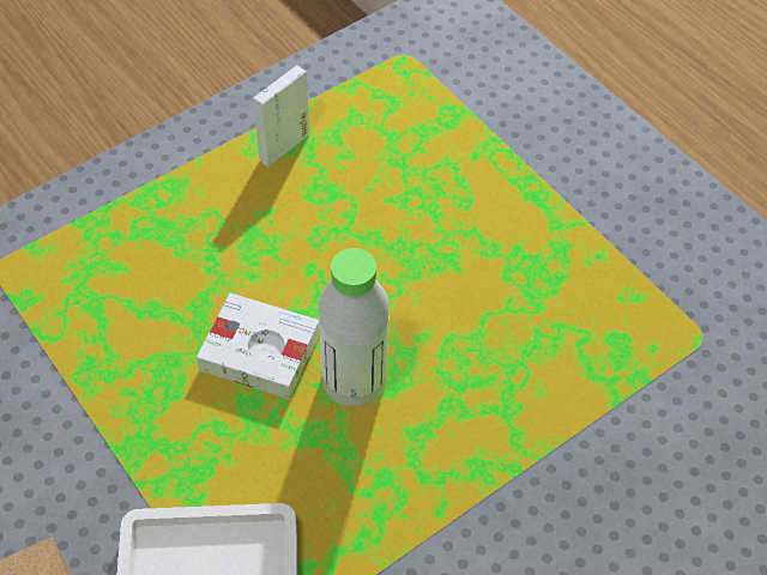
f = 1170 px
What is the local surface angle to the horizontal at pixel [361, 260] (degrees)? 0°
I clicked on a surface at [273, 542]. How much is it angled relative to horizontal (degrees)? 0°
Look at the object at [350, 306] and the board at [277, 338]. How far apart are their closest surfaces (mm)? 15 mm
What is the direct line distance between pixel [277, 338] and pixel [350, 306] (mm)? 131 mm
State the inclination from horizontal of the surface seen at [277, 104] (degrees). 90°
